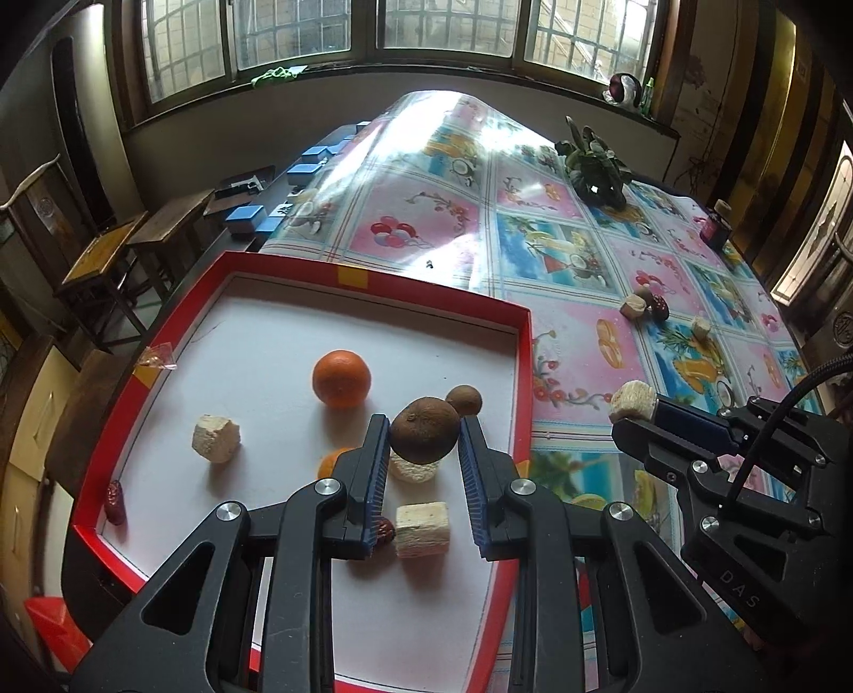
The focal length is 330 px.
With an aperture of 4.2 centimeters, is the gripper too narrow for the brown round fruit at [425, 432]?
nope

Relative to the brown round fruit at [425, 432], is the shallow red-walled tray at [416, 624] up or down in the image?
down

